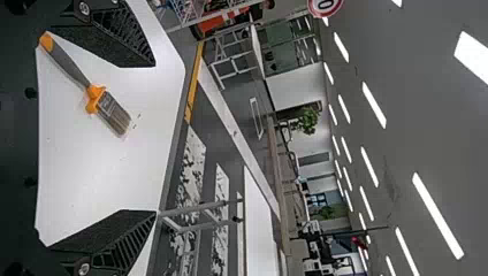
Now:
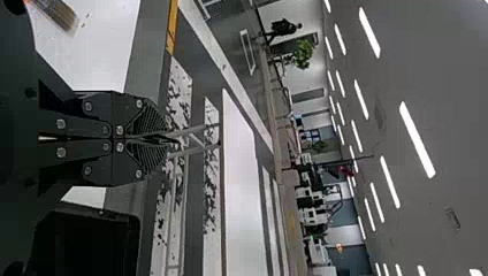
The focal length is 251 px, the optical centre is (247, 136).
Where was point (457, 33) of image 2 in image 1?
[464, 112]
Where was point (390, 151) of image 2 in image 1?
[406, 222]
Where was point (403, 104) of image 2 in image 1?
[416, 175]
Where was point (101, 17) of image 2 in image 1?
[150, 115]
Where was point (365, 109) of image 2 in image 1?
[374, 177]
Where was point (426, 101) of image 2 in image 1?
[440, 174]
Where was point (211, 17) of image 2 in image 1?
[225, 88]
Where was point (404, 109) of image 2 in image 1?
[418, 180]
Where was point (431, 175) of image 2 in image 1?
[458, 256]
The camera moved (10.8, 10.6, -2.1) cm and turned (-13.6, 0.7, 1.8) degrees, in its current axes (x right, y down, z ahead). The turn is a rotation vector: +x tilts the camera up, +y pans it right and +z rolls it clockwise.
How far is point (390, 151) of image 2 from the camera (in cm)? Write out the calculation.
Match in image 1: (406, 222)
Lens distortion: small
Without the rotation = (406, 222) rotated by (13.6, -0.7, -1.8) degrees = (396, 154)
Parallax in x = 396 - 390 = 6 px, too small to triangulate
Depth by eye ≈ 537.0 cm
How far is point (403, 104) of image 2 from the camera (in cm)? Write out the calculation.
Match in image 1: (416, 175)
Lens distortion: small
Without the rotation = (416, 175) rotated by (13.6, -0.7, -1.8) degrees = (411, 110)
Parallax in x = 411 - 403 = 8 px, too small to triangulate
Depth by eye ≈ 404.9 cm
